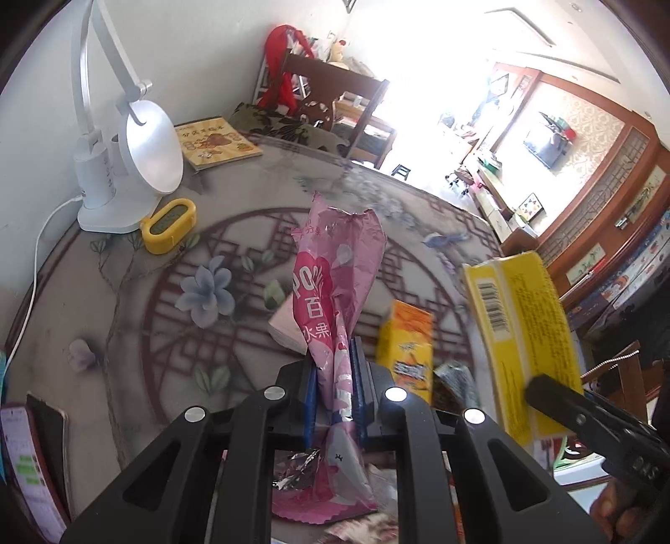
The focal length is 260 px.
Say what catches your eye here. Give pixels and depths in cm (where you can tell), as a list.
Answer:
- yellow clock (169, 226): 26.6 cm
- booklet (213, 142): 43.8 cm
- pink carton (284, 326): 24.7 cm
- phone (25, 452)
- pink Pocky wrapper (335, 293): 11.6 cm
- white desk lamp (125, 168)

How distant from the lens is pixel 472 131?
3.526 m

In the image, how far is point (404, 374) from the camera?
0.242 metres

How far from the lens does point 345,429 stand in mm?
75

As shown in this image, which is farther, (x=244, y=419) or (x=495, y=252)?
(x=495, y=252)

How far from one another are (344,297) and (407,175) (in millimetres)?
2540

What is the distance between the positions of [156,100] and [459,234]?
0.744m

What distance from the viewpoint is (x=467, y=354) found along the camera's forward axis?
13.31 inches

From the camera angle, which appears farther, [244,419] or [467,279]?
[467,279]

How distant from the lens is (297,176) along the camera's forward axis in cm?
45.5

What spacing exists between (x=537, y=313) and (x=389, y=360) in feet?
0.536

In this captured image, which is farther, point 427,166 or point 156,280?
point 427,166

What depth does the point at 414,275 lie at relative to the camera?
0.398 metres

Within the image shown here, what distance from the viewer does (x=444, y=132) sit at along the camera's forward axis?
3.756 meters

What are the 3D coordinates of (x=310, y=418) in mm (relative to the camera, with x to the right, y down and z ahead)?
(-7, 42, 71)

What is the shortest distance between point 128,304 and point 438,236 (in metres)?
0.539

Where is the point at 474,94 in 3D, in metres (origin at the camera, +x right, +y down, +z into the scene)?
(2.585, -3.483, 3.291)

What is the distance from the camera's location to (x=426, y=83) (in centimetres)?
342.6
